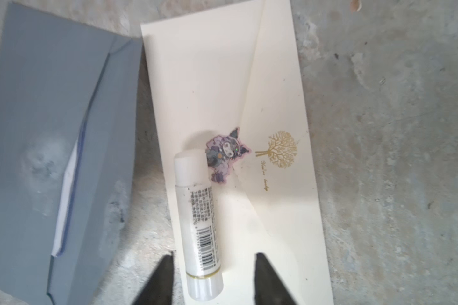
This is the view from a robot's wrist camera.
<question>I'm curious how wide the white glue stick at (193, 184) is. Report lengths in m.</question>
<answer>0.024</answer>
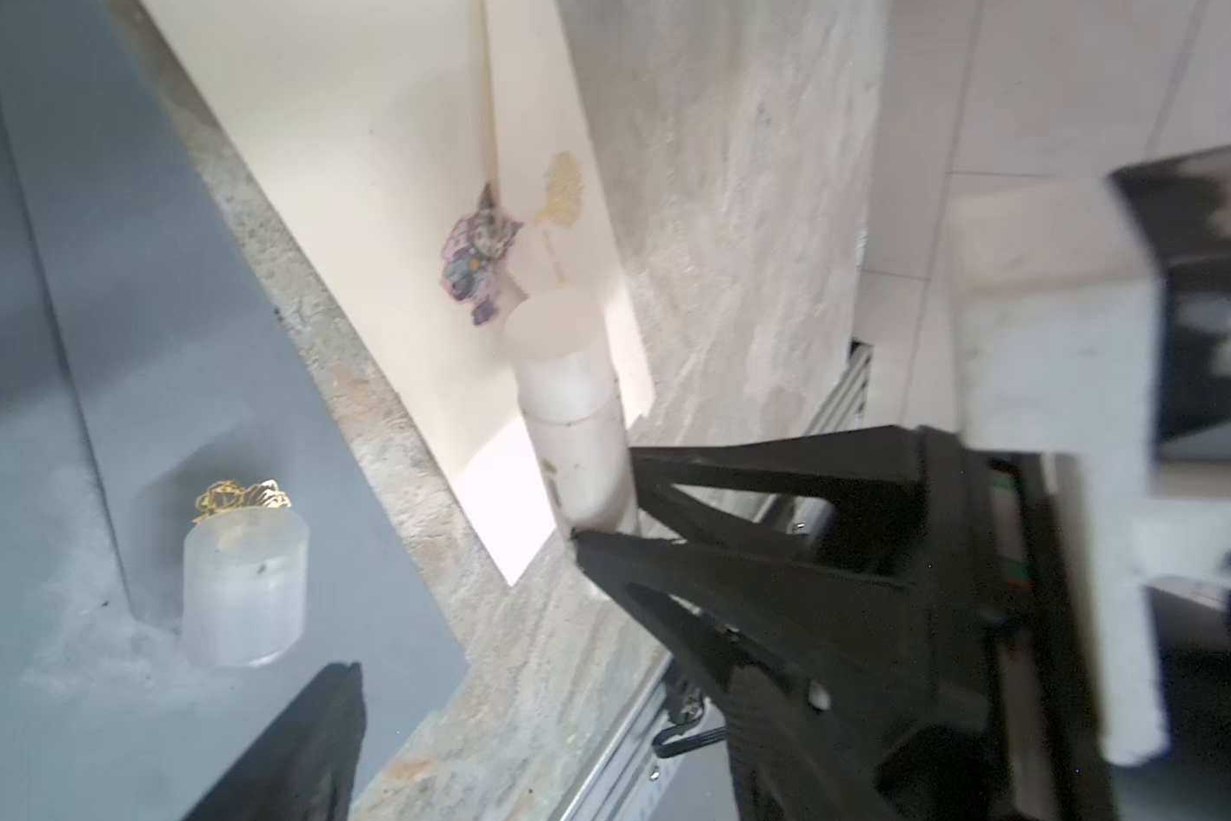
<question>I'm curious how wide the white tube at (555, 326) is. Report lengths in m.</question>
<answer>0.023</answer>
